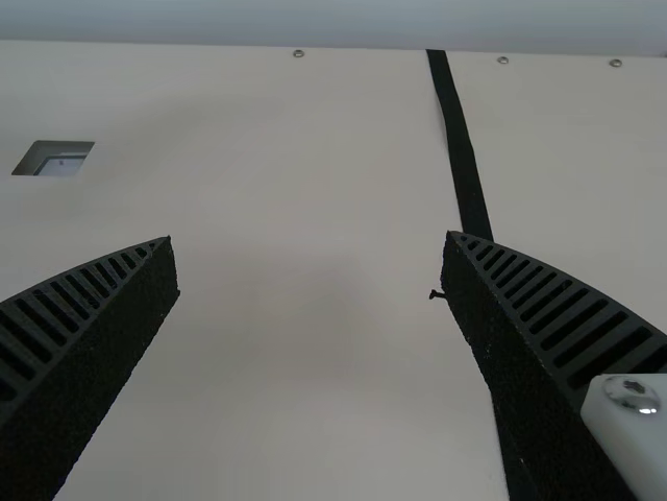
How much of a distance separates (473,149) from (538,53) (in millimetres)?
252

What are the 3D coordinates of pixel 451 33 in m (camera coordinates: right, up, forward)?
(0.156, 0.287, 0.540)

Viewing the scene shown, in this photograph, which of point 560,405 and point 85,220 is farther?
point 85,220

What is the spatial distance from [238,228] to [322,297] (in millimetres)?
99

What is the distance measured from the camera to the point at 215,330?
290 millimetres

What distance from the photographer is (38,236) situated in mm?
340

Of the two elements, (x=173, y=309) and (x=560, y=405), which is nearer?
(x=560, y=405)

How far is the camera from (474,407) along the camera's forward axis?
261mm

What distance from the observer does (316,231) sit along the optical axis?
1.134 feet

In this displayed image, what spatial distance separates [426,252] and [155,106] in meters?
0.338

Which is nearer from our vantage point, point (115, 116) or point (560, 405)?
point (560, 405)

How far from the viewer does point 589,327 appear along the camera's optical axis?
0.076 metres

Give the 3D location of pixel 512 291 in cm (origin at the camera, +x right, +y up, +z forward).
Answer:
(4.0, -0.9, 9.2)

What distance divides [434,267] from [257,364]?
0.153 meters

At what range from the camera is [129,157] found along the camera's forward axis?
400mm

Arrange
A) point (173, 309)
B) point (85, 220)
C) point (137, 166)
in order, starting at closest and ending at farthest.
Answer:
point (173, 309) < point (85, 220) < point (137, 166)

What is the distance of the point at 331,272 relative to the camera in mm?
321

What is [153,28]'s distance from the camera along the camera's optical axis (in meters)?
0.562

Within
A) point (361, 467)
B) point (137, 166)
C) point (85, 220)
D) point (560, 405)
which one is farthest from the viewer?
point (137, 166)

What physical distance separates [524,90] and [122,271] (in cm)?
50.3

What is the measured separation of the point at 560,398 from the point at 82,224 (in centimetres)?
38.0

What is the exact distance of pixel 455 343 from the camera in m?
0.287

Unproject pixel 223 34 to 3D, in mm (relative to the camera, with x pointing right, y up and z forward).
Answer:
(-153, 296, 560)
